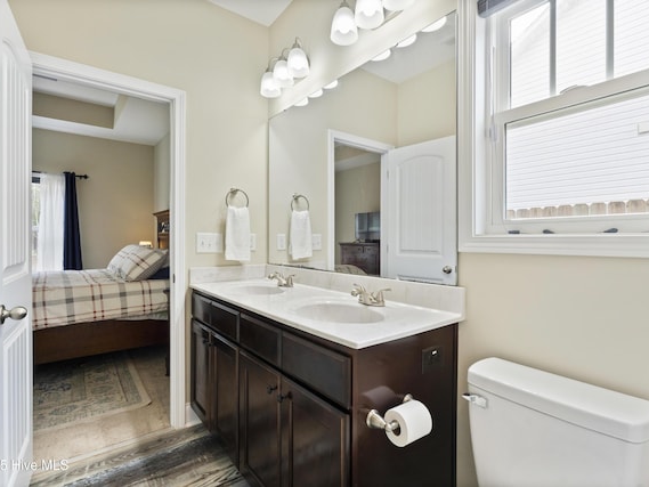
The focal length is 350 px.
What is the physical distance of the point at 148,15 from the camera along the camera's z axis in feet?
6.49

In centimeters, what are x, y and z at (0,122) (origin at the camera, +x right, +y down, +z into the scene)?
(-105, -39, 115)

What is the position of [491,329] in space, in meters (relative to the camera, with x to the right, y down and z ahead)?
(0.58, 0.30, 1.20)

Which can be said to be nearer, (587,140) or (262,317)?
(587,140)

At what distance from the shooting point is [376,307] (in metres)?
1.43

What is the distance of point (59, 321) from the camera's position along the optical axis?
2.68m

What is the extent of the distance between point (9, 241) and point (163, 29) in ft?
4.80

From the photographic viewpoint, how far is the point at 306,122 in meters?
2.15

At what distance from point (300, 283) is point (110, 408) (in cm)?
151

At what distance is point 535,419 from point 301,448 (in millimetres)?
713

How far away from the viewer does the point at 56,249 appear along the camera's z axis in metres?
4.97

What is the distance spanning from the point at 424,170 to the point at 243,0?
166 cm

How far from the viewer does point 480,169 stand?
4.13ft

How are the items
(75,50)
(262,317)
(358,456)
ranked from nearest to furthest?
(358,456) → (262,317) → (75,50)

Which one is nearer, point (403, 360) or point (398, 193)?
point (403, 360)

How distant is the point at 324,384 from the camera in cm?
106

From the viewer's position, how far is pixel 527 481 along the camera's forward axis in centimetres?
92

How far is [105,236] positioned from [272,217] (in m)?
4.14

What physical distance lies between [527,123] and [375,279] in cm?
85

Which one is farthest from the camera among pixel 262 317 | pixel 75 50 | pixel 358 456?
pixel 75 50

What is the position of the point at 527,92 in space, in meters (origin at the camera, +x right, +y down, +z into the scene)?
(0.70, -0.52, 1.19)

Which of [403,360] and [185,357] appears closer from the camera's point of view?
[403,360]

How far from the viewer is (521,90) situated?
3.95ft
